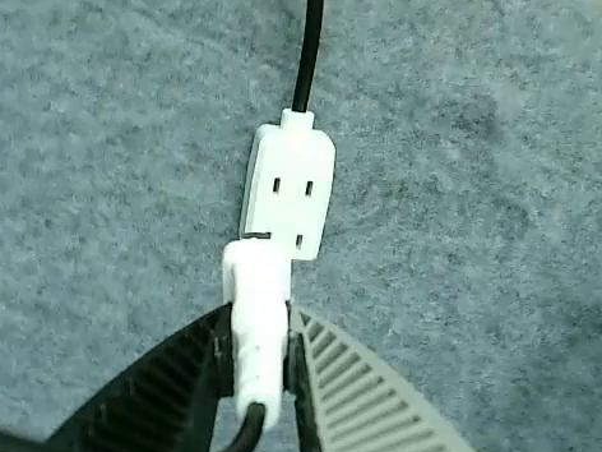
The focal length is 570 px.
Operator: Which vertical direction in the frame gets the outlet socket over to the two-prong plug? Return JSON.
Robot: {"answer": "down"}
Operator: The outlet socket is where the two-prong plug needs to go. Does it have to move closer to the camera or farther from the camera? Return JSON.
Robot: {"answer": "farther"}
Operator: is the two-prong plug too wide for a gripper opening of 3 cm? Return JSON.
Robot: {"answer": false}
